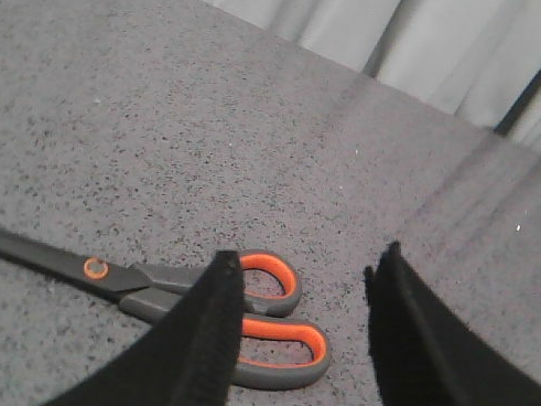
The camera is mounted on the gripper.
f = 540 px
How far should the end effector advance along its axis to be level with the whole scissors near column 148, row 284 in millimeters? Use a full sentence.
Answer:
The along-axis distance from the fingertips to the whole scissors near column 148, row 284 works out to 114 mm.
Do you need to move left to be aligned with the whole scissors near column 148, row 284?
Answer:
Yes.
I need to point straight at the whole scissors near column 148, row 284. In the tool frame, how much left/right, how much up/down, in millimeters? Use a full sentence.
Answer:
To line the gripper up with the whole scissors near column 148, row 284 in its own frame, it should move 73 mm to the left and 79 mm down.
